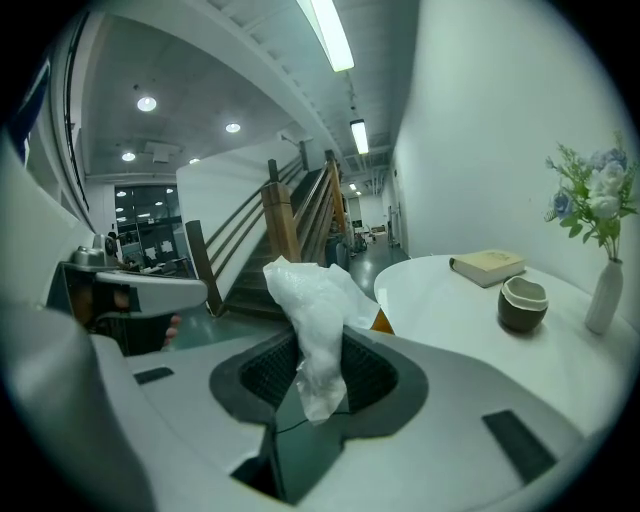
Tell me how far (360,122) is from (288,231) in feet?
6.198

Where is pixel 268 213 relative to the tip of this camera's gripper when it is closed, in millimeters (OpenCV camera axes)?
(-358, -349, 923)

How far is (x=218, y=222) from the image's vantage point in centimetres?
195.3

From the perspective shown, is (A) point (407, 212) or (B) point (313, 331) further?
(A) point (407, 212)

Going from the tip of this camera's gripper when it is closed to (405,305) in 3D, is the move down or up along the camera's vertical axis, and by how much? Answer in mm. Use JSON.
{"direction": "down", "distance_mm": 64}

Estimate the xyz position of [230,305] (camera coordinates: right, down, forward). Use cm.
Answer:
(-119.4, 68.2, 180.0)

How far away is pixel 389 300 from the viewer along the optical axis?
34.6 centimetres

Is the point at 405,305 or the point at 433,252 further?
the point at 433,252

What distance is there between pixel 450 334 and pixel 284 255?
1.010 metres

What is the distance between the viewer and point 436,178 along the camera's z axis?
102.7 cm

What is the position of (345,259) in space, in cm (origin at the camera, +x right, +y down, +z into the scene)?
(44.1, 8.1, 253.8)

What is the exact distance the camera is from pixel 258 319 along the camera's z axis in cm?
161.6

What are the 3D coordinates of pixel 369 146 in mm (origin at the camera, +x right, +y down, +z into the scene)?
(1075, -2334, 2757)

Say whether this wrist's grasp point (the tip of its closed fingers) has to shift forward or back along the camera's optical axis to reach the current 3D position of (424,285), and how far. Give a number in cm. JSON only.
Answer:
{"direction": "forward", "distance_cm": 26.4}

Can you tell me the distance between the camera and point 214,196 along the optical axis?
188.3cm

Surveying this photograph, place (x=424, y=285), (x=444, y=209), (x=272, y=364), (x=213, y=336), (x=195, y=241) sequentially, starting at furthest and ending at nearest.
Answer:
(x=195, y=241)
(x=213, y=336)
(x=444, y=209)
(x=424, y=285)
(x=272, y=364)

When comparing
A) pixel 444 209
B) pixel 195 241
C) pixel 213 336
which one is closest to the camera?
pixel 444 209

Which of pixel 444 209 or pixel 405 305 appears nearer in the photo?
pixel 405 305

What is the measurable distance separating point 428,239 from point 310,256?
1.343m

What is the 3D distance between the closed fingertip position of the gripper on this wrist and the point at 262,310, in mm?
1688

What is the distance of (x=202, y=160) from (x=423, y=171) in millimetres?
2853

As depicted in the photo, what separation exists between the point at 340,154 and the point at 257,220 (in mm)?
2288

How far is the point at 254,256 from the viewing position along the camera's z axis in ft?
7.923

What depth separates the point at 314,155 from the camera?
4.541 meters

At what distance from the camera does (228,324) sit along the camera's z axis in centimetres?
157.0

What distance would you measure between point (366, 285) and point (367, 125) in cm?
272.3

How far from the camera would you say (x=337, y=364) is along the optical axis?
0.088m
